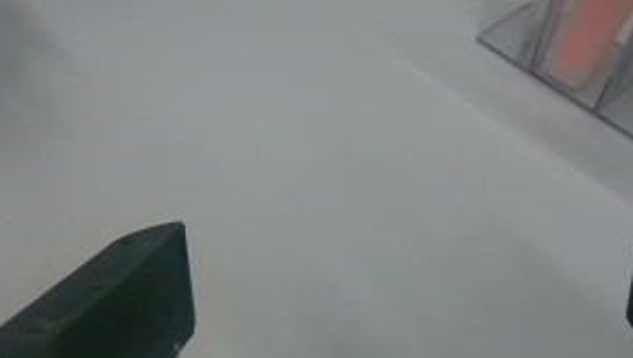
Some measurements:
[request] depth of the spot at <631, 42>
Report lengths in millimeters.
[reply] 194 mm
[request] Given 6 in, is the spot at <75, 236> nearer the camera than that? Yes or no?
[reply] no
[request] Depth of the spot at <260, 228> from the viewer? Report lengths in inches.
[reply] 8.6 in
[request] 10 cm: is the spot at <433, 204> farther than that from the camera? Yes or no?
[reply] yes
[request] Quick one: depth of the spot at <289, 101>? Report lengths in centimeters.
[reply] 26.5 cm
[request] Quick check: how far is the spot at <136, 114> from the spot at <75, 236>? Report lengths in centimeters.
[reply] 7.7 cm
